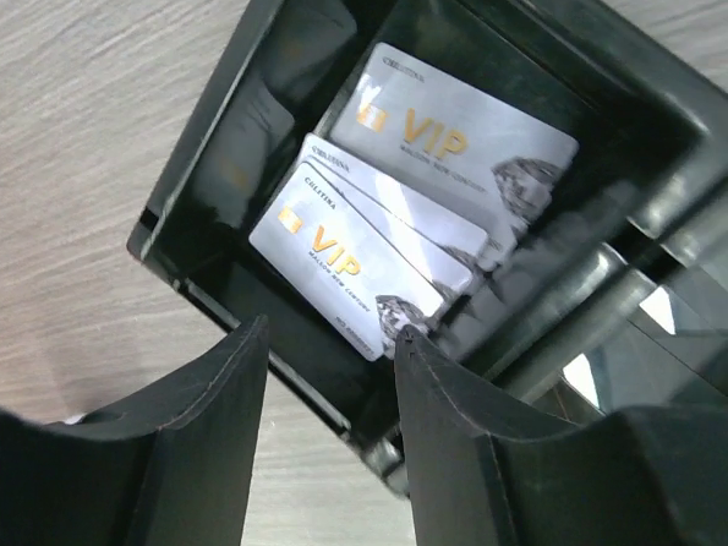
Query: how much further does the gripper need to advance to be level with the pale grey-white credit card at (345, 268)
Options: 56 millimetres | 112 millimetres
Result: 56 millimetres
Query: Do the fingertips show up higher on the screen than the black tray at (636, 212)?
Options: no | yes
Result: no
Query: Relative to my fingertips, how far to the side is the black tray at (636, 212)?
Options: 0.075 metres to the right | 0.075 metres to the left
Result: 0.075 metres to the right
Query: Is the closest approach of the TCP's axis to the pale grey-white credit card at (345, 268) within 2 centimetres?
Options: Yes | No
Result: No
